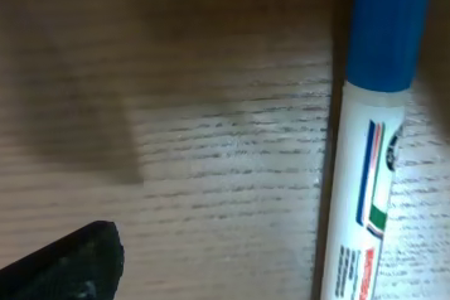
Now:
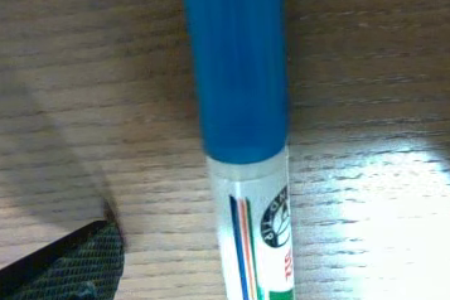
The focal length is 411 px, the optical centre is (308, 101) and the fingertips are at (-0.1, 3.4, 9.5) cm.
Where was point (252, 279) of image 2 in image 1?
[369, 199]
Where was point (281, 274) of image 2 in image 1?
[387, 196]
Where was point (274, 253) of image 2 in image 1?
[388, 176]
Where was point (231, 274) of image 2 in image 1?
[352, 194]
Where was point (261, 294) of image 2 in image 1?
[373, 214]
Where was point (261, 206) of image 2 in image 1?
[391, 131]
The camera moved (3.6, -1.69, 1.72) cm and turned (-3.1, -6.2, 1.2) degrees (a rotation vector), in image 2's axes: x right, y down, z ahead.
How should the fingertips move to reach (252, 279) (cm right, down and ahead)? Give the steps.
In image 1: (369, 199)
Lens distortion: small
Without the rotation = (369, 199) rotated by (3.1, 6.2, -1.2) degrees = (416, 176)
Disparity in x = 416 − 252 = 164 px
Pixels from centre = 416 − 308 = 108 px
Depth = (focal length × move right − pixels from centre × move ahead) ÷ disparity = (411 × 3.6 − 108 × 1.72) ÷ 164 = (1479.6 − 185.76) ÷ 164 = 1293.84 ÷ 164 = 7.9 cm
Right of the camera = (x − centre x) × depth ÷ focal length = (252 − 308) × 7.9 ÷ 411 = -1.1 cm
Down from the camera = (y − centre y) × depth ÷ focal length = (279 − 101) × 7.9 ÷ 411 = 3.4 cm
From the fingertips = (right, down, depth) − fingertips = (-1.1, 3.4, 7.9) − (-0.1, 3.4, 9.5) = (-1.0, 0.0, -1.6) cm
If I closed now, would that point be between the fingertips? yes
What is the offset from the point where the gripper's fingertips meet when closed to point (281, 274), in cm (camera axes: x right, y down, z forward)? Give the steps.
In image 1: (387, 196)
Lens distortion: small
Without the rotation = (387, 196) rotated by (3.1, 6.2, -1.2) degrees = (435, 173)
Disparity in x = 435 − 281 = 154 px
Pixels from centre = 435 − 308 = 127 px
Depth = (focal length × move right − pixels from centre × move ahead) ÷ disparity = (411 × 3.6 − 127 × 1.72) ÷ 154 = (1479.6 − 218.44) ÷ 154 = 1261.16 ÷ 154 = 8.2 cm
Right of the camera = (x − centre x) × depth ÷ focal length = (281 − 308) × 8.2 ÷ 411 = -0.5 cm
Down from the camera = (y − centre y) × depth ÷ focal length = (274 − 101) × 8.2 ÷ 411 = 3.5 cm
From the fingertips = (right, down, depth) − fingertips = (-0.5, 3.5, 8.2) − (-0.1, 3.4, 9.5) = (-0.4, 0.1, -1.3) cm
If I closed now, would that point be between the fingertips? yes
